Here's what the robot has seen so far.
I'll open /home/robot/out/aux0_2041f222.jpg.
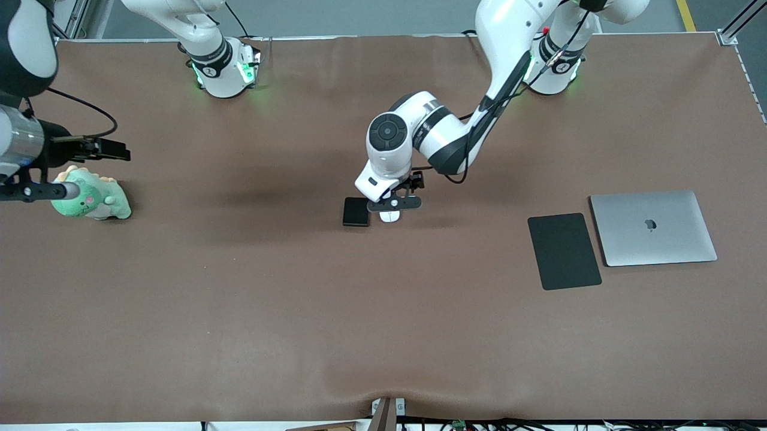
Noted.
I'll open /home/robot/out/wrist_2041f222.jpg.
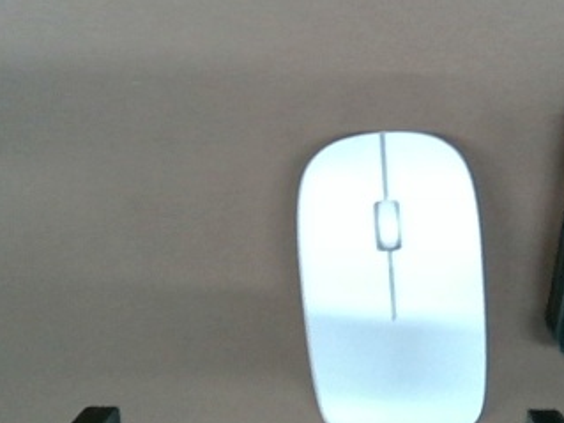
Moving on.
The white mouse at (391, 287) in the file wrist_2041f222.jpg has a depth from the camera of twenty-two centimetres.
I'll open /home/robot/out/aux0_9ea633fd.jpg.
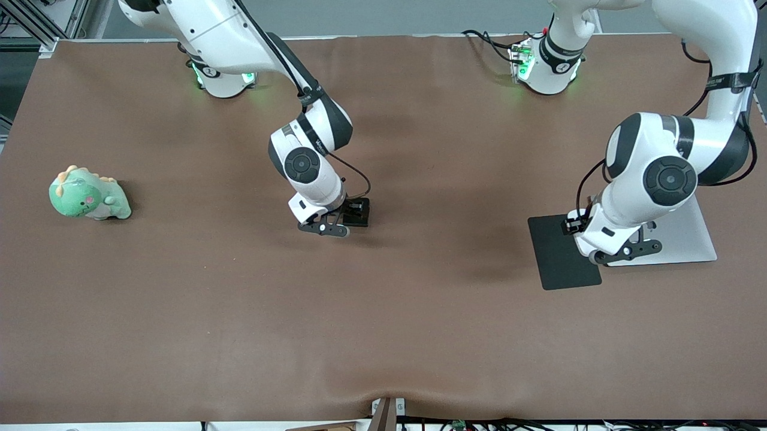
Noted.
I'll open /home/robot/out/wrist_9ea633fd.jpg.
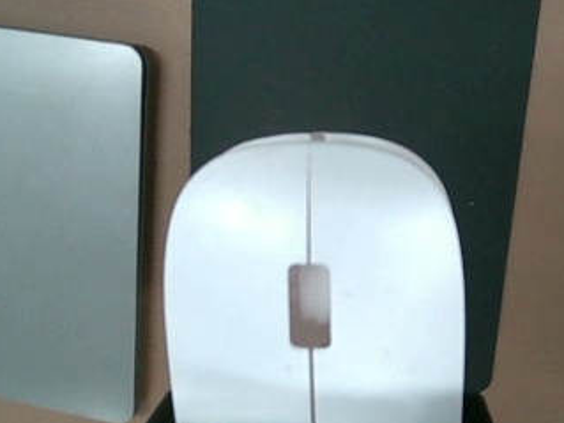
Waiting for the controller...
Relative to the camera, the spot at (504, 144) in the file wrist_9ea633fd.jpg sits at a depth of thirty-one centimetres.
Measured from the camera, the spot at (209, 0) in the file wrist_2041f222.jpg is twenty-two centimetres away.
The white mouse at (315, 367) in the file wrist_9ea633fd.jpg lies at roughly thirteen centimetres from the camera.
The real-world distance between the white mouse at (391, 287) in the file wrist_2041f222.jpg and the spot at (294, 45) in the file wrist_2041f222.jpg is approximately eight centimetres.
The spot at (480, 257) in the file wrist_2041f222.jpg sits twenty-one centimetres from the camera.
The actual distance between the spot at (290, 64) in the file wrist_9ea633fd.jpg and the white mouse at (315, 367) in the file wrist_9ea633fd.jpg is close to twenty-two centimetres.
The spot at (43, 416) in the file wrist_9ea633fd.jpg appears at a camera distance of forty-three centimetres.
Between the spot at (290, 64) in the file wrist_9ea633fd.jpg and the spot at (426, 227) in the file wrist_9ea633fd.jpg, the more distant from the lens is the spot at (290, 64) in the file wrist_9ea633fd.jpg.
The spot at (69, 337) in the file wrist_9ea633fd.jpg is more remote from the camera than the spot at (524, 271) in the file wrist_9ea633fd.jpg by seven centimetres.
